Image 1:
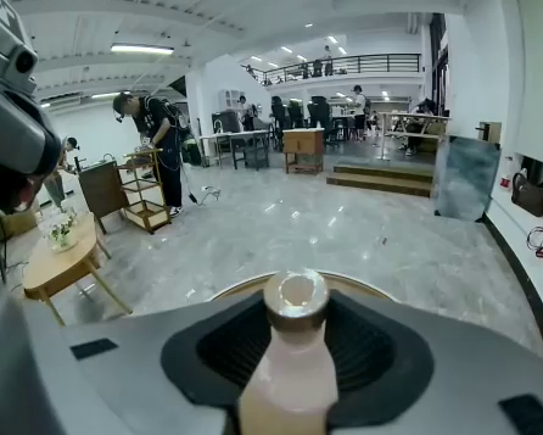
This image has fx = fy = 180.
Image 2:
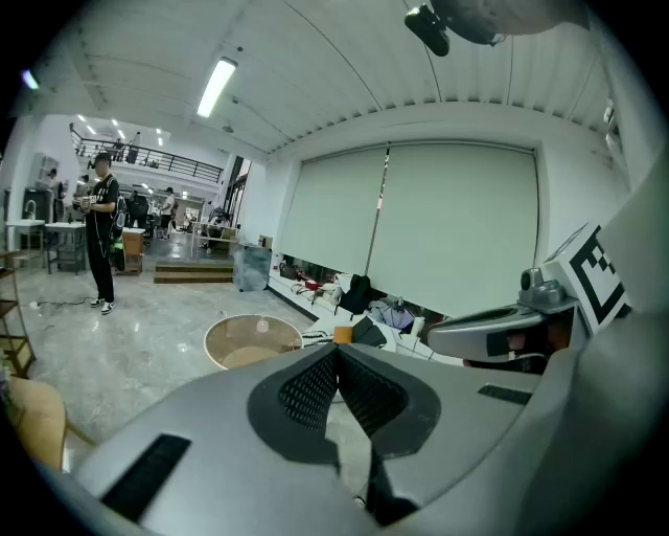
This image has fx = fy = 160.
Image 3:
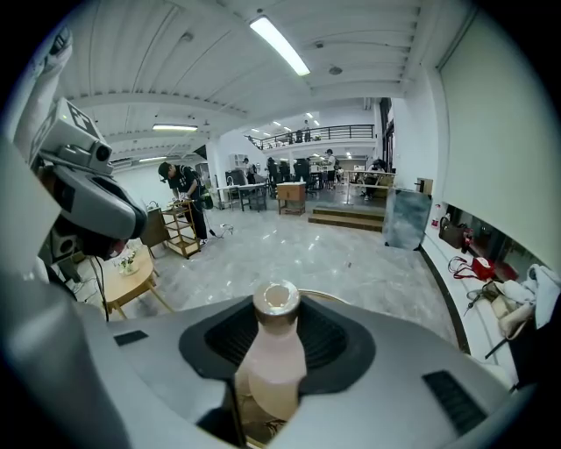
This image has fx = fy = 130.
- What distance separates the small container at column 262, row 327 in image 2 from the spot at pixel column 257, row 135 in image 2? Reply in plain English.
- About 3.40 meters.
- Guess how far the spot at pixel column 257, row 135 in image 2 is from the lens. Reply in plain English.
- Estimated at 2.33 meters.
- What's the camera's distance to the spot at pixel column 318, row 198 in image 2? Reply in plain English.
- It's 2.43 meters away.
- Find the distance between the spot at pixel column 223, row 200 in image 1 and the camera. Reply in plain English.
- Its depth is about 2.35 meters.
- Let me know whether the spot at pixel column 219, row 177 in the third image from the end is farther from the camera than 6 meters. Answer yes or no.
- no
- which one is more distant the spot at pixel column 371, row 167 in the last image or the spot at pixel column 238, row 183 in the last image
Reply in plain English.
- I'd go with the spot at pixel column 238, row 183 in the last image.
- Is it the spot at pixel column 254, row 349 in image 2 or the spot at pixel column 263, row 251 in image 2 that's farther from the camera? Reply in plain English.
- Looks like the spot at pixel column 263, row 251 in image 2.
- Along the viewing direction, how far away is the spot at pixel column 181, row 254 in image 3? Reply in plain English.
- I'd estimate 1.68 meters.
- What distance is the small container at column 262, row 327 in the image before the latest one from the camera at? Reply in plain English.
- I'd estimate 0.94 meters.
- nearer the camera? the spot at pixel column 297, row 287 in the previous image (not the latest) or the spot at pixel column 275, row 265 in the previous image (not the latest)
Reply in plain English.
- The nearer one is the spot at pixel column 297, row 287 in the previous image (not the latest).
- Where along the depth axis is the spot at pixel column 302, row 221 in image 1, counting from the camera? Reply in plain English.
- Somewhere near 1.67 meters.
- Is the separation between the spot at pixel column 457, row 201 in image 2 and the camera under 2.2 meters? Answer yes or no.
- yes
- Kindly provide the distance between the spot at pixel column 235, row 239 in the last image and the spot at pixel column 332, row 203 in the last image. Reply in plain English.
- ~2.35 meters
